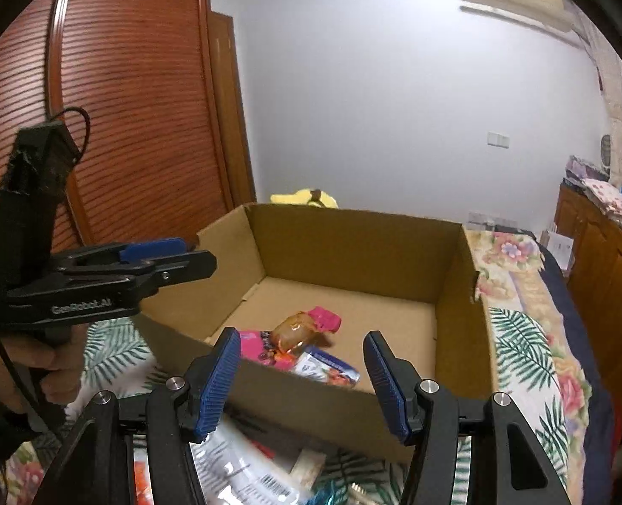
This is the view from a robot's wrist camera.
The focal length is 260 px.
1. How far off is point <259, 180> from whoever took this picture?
approximately 231.0 cm
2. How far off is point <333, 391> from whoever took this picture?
approximately 12.2 cm
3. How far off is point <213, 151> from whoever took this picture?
approximately 106.5 cm
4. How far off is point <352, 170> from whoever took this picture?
approximately 194.9 cm
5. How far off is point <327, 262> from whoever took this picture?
approximately 37.2 cm
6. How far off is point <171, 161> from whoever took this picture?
approximately 85.7 cm
